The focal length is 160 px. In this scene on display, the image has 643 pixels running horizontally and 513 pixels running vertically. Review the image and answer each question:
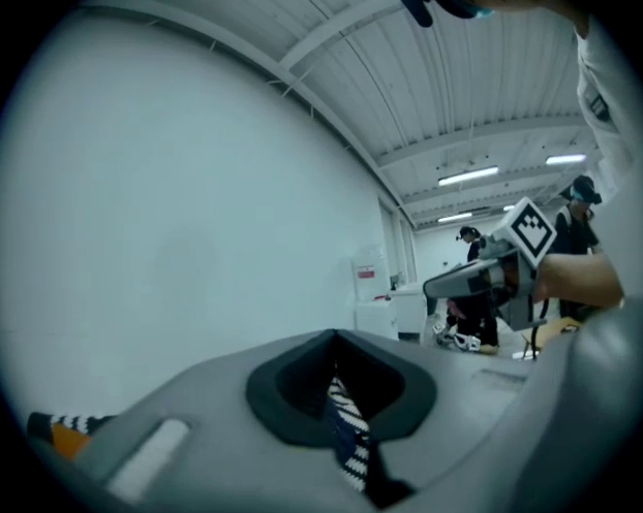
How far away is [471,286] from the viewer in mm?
135

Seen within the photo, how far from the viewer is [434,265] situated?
4.033 meters

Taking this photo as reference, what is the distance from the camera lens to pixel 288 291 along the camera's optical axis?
0.956m

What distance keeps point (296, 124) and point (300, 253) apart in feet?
4.243

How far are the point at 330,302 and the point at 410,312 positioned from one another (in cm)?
127.2

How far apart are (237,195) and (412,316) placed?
2.235 m

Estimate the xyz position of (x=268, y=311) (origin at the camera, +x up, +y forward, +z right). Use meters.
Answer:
(-0.306, 0.824, -0.298)

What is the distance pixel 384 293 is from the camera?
1336 millimetres

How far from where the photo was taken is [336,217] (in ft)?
4.921

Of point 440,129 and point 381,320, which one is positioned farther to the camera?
point 440,129

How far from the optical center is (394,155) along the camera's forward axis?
7.253ft

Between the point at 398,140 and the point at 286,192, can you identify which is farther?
the point at 398,140

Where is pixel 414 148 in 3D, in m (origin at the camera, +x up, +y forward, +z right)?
(1.776, 1.987, 1.494)

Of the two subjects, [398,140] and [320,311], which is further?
[398,140]

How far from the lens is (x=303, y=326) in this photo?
98.7cm

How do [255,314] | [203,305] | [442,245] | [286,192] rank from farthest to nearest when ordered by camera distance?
[442,245], [286,192], [255,314], [203,305]

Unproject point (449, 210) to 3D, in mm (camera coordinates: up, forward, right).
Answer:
(1301, 3492, 3555)

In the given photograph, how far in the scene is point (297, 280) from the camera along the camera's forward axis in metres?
1.018

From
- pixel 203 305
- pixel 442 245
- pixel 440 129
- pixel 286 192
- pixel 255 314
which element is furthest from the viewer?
pixel 442 245

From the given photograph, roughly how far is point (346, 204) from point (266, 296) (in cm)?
133.9

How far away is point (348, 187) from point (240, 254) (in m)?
1.569

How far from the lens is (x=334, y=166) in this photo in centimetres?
166.6

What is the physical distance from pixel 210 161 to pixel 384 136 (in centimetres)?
243.8
